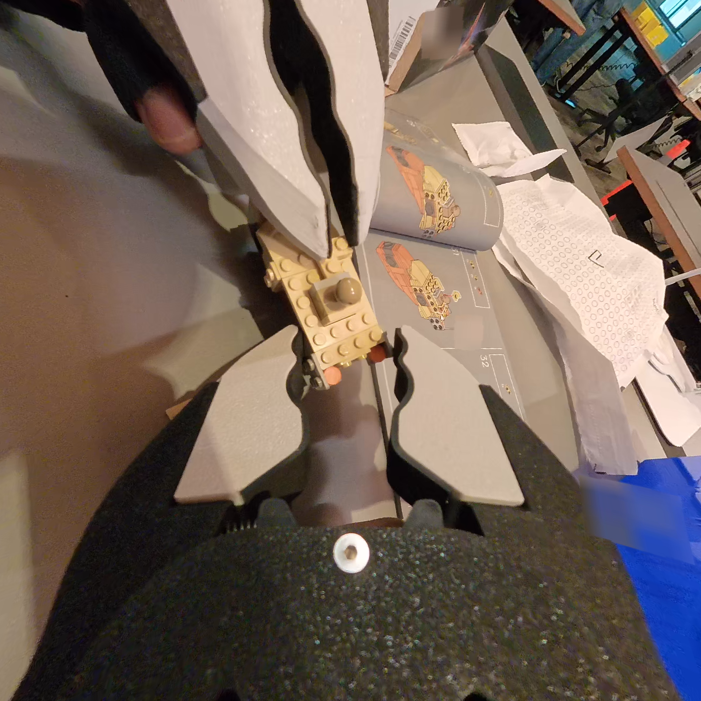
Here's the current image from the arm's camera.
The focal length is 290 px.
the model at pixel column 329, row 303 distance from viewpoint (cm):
11.5
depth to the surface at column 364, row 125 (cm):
10.4
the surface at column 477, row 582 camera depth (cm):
4.7
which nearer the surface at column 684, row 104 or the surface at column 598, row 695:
surface at column 598, row 695
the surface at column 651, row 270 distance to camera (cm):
30.2
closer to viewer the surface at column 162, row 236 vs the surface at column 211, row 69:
surface at column 211, row 69
